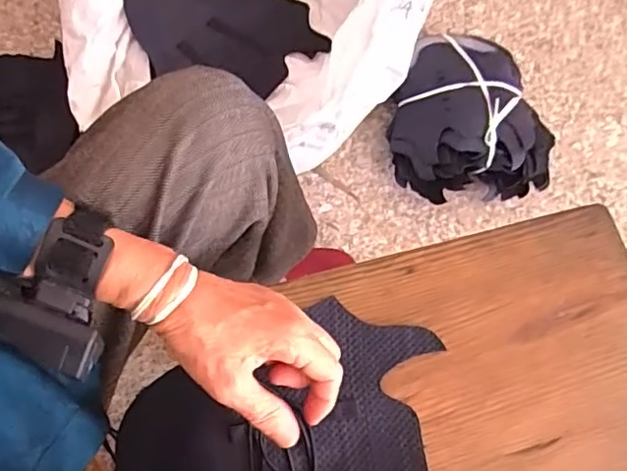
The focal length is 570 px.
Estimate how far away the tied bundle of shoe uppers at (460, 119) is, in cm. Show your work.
Edge pixels: (443, 34), (442, 203)
Actual size ≈ 25.5 cm
Size in pixels = √((443 − 442)² + (203 − 34)²) = 169 px
Distance = focal length × actual size / size in pixels = 570 × 25.5 / 169 = 86.0 cm
